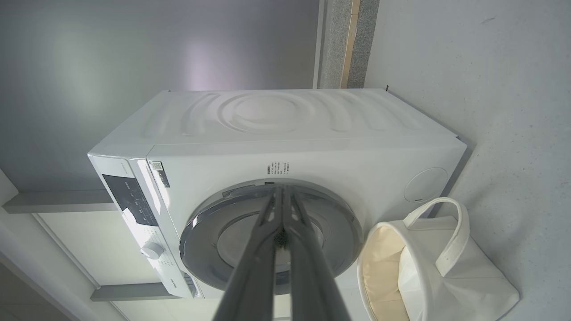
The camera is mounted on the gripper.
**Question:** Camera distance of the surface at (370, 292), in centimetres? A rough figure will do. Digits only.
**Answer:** 63

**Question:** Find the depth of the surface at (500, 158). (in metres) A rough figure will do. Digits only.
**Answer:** 0.44

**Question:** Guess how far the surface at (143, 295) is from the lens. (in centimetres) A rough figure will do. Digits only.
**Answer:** 164

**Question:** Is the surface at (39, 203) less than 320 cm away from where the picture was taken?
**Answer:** Yep.

